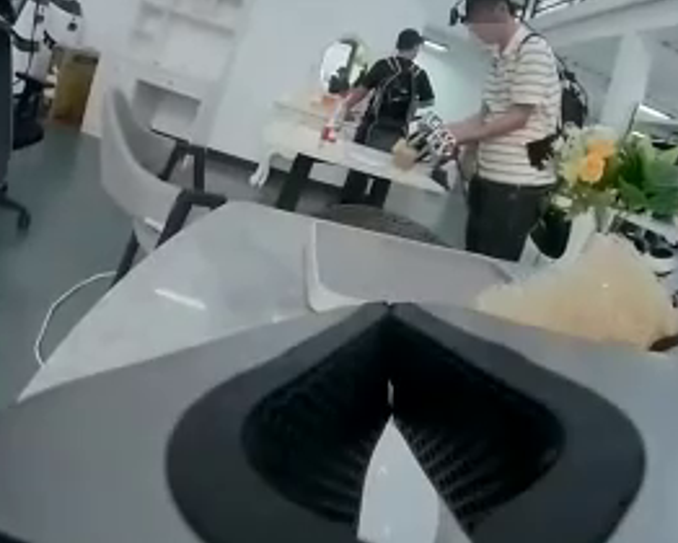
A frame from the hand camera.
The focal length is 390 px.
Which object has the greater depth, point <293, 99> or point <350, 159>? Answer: point <293, 99>
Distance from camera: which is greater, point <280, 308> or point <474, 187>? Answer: point <474, 187>
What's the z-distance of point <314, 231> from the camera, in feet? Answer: 2
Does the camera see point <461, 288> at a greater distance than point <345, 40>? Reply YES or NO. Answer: NO.
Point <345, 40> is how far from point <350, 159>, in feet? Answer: 8
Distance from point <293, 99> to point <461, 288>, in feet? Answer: 10
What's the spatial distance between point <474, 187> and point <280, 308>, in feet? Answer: 4
